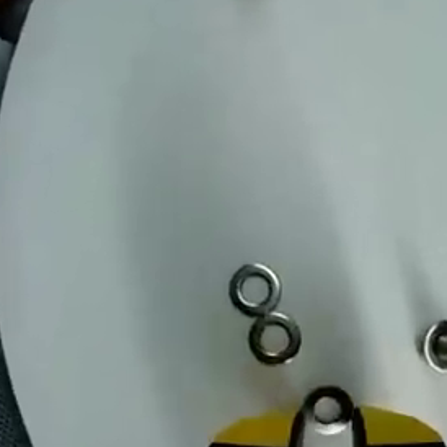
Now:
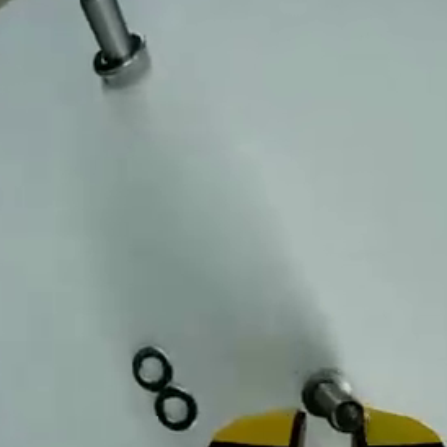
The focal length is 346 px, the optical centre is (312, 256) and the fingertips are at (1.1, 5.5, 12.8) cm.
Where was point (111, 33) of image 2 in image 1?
out of view
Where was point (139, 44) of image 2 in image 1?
out of view
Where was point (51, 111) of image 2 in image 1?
[156, 4]
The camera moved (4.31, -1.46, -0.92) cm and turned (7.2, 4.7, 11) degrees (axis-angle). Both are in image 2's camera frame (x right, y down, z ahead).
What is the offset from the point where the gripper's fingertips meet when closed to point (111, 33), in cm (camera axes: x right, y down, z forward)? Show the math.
Match in image 1: out of view, so can't triangulate
Depth by eye: about 13.9 cm
Right of the camera: about -11.3 cm
Down from the camera: about -12.6 cm
Offset = (right, down, depth) - fingertips = (-11.3, -12.6, 13.9) - (1.1, 5.5, 12.8) = (-12.4, -18.1, 1.1) cm
Between the fingers? no
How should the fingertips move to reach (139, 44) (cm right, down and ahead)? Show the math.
Match in image 1: out of view, so can't triangulate
Depth by eye: about 16.0 cm
Right of the camera: about -10.5 cm
Down from the camera: about -12.8 cm
Offset = (right, down, depth) - fingertips = (-10.5, -12.8, 16.0) - (1.1, 5.5, 12.8) = (-11.6, -18.3, 3.2) cm
Between the fingers? no
